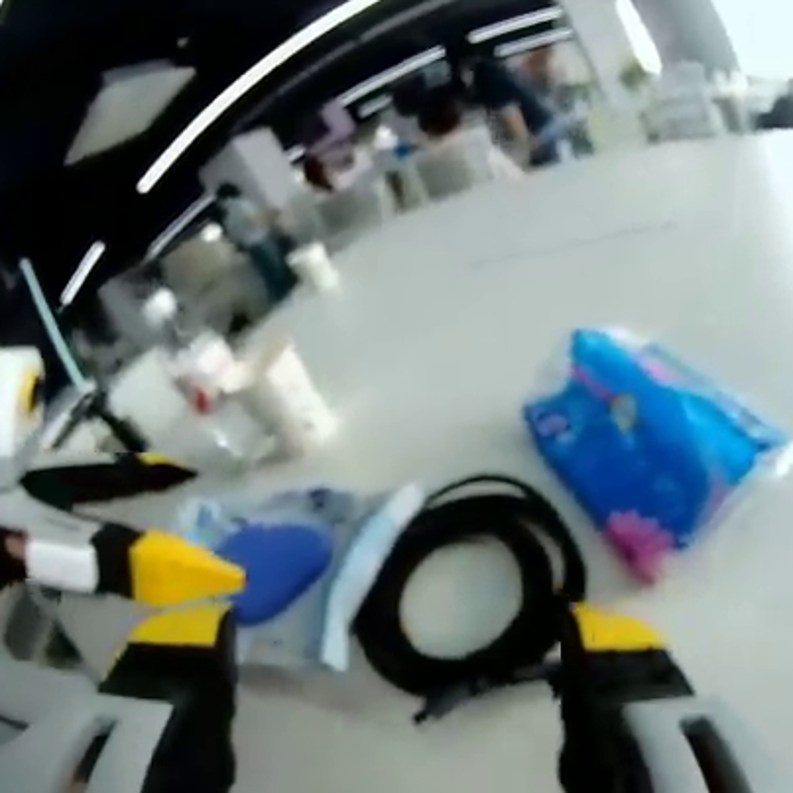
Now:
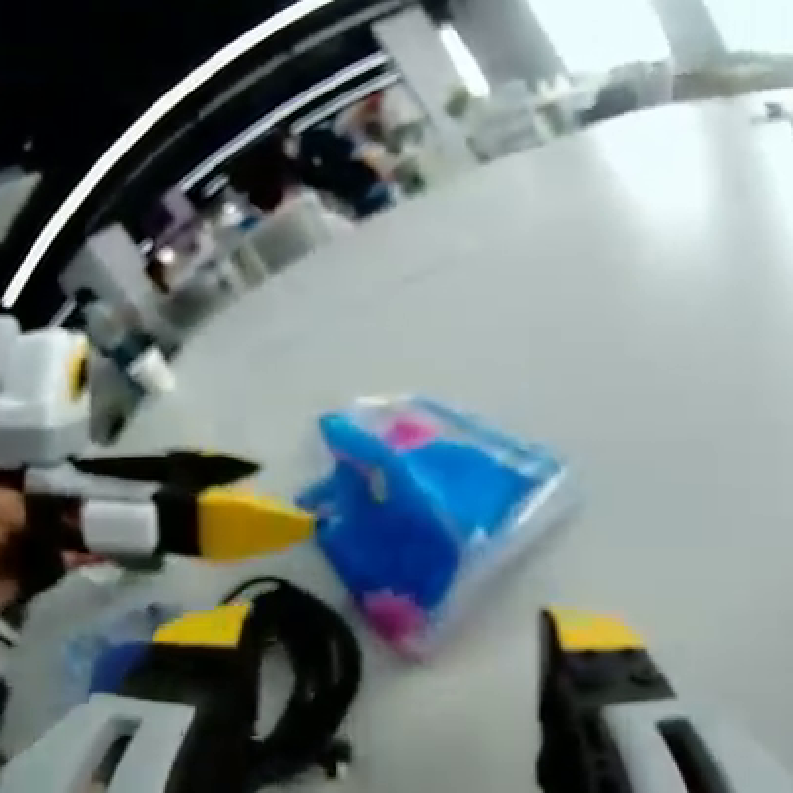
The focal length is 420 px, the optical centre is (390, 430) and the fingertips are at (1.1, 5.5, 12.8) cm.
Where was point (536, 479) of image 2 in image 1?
[764, 443]
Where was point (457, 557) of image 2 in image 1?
[704, 497]
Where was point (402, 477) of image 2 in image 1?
[664, 409]
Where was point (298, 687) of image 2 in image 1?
[523, 593]
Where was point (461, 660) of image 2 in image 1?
[687, 591]
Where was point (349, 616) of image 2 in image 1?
[578, 529]
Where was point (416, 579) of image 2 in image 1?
[658, 508]
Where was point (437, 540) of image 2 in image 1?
[689, 476]
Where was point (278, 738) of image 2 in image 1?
[490, 648]
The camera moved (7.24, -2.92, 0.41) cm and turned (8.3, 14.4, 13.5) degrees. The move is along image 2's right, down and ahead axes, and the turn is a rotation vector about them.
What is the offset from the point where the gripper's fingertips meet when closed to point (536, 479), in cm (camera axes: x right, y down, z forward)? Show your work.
In image 1: (764, 443)
Lens distortion: too large to triangulate
Estimated depth: about 16.7 cm
Right of the camera: about 6.1 cm
Down from the camera: about 2.0 cm
From the fingertips = (right, down, depth) - fingertips = (6.1, 2.0, 16.7) - (1.1, 5.5, 12.8) = (5.0, -3.5, 3.9) cm
Between the fingers? no
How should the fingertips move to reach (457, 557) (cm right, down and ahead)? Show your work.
In image 1: (704, 497)
Lens distortion: too large to triangulate
Estimated depth: about 14.8 cm
Right of the camera: about 2.4 cm
Down from the camera: about 4.7 cm
From the fingertips = (right, down, depth) - fingertips = (2.4, 4.7, 14.8) - (1.1, 5.5, 12.8) = (1.3, -0.8, 2.0) cm
Between the fingers? no
